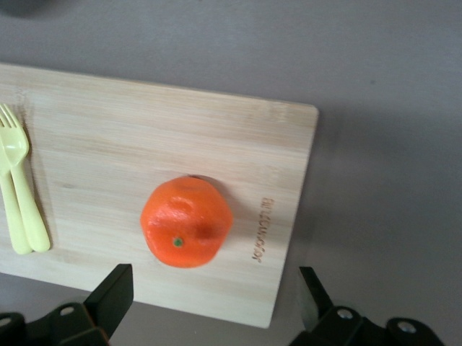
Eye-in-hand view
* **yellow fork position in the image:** 19,187
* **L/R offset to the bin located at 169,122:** not found
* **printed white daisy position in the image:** not visible
